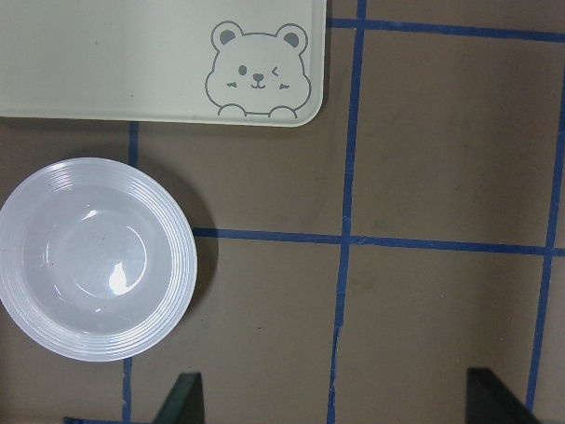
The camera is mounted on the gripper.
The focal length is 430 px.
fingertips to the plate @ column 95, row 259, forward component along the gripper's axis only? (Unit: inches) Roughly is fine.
13 in

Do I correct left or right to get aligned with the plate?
Left

